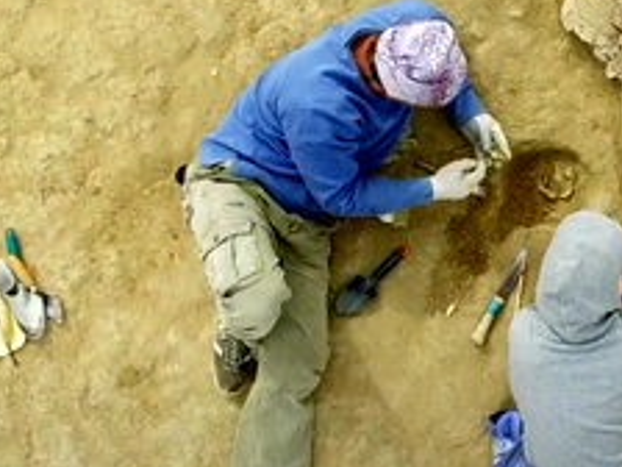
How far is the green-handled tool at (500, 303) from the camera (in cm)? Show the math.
Edge pixels: (527, 252), (474, 344)
True span across the line of sight ~ 34.9 cm
Span in the image = sqrt((527 - 474)**2 + (344 - 252)**2) = 106 px
Focal length ~ 1240 px
Depth = focal length * true span / span in the image = 1240 * 34.9 / 106 = 408.3 cm
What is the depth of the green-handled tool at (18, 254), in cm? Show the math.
Edge pixels: (7, 228), (32, 287)
True span across the line of sight ~ 20.9 cm
Span in the image = sqrt((32 - 7)**2 + (287 - 228)**2) = 64 px
Depth = focal length * true span / span in the image = 1240 * 20.9 / 64 = 404.9 cm
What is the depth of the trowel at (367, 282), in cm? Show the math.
Edge pixels: (332, 307), (409, 249)
True span across the line of sight ~ 31.5 cm
Span in the image = sqrt((409 - 332)**2 + (307 - 249)**2) = 96 px
Depth = focal length * true span / span in the image = 1240 * 31.5 / 96 = 406.9 cm
